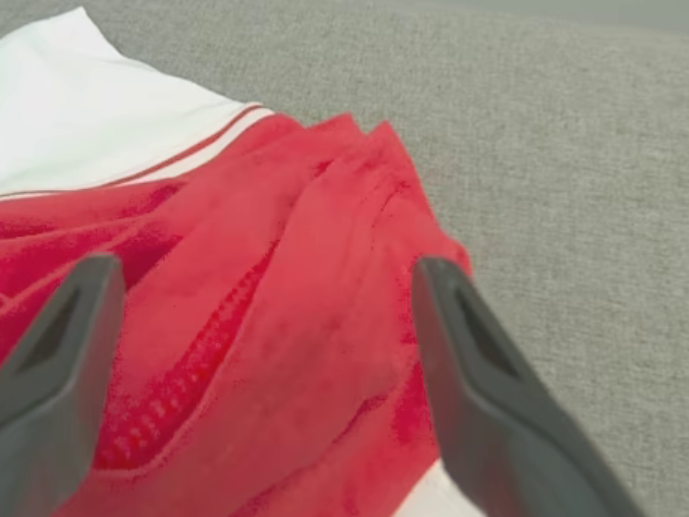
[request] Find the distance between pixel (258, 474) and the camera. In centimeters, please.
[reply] 12.8 cm
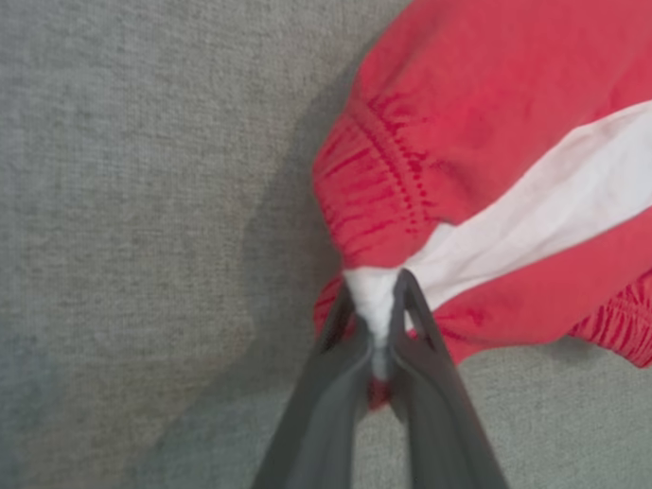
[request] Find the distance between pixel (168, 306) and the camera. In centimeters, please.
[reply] 9.7 cm
